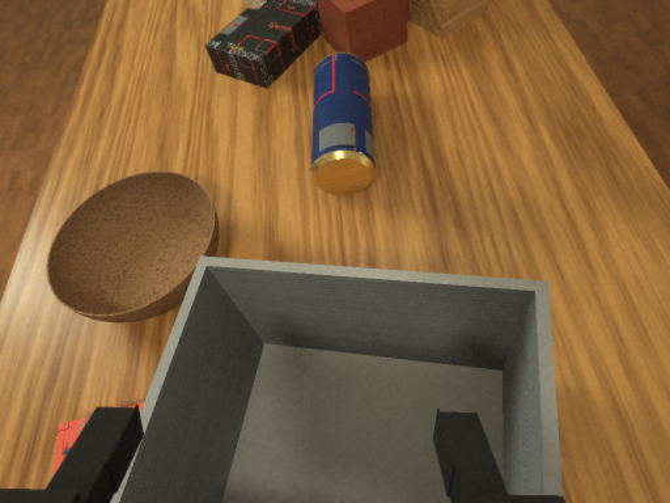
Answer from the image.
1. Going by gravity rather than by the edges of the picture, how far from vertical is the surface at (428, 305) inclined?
~0°
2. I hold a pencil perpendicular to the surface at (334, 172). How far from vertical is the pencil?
~90°
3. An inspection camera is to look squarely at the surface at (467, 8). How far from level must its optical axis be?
~0°
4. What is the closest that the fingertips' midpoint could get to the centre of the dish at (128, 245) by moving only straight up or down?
~23.9 centimetres
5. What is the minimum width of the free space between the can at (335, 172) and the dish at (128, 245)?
~8.2 centimetres
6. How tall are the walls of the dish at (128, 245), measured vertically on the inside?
~4.1 centimetres
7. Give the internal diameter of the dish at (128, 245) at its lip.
~13.1 centimetres
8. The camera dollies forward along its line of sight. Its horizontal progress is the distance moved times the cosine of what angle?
~56°
